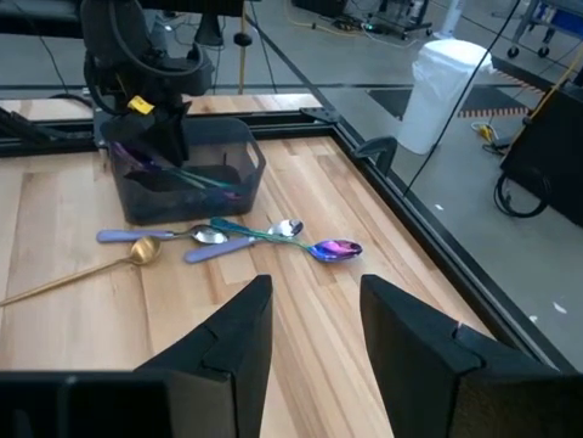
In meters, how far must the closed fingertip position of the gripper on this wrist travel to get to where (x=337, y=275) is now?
0.42

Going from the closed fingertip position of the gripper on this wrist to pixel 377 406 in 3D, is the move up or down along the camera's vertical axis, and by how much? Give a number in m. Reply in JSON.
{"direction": "down", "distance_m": 0.171}

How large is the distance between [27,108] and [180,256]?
1.449 ft

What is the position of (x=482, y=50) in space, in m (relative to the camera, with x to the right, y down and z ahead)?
(1.146, -1.008, 2.365)

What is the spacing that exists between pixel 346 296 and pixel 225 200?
0.674 ft

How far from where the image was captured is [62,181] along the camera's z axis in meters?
0.56

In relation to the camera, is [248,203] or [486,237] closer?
[248,203]

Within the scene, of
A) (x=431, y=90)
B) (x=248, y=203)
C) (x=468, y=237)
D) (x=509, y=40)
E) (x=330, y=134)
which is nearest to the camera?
(x=248, y=203)

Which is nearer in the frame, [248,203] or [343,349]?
[343,349]

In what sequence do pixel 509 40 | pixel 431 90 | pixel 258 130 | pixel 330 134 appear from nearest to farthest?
pixel 258 130
pixel 330 134
pixel 431 90
pixel 509 40

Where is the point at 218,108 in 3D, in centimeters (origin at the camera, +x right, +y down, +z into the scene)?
(-15.1, -22.5, 80.4)

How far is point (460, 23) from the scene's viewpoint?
4.94 meters

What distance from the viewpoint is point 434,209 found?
219.6cm

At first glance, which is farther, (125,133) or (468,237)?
(468,237)

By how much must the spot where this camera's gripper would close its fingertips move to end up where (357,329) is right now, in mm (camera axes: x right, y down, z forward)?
(69, 110, 355)

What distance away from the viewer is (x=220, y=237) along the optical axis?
52.7cm

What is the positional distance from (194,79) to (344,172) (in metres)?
0.33

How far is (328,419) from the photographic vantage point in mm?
379

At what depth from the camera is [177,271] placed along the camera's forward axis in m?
0.48

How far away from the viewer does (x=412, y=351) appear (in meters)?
0.07

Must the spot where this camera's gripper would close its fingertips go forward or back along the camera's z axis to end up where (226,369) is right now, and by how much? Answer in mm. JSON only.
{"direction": "back", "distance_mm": 51}

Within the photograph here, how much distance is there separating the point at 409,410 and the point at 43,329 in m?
0.43

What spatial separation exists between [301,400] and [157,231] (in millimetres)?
279

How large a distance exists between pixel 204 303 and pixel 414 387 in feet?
1.32

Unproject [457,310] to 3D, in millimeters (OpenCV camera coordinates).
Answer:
(215, 119, 511)

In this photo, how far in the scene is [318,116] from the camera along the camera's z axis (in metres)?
0.81

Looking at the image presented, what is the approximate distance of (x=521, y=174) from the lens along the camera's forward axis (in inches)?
93.00
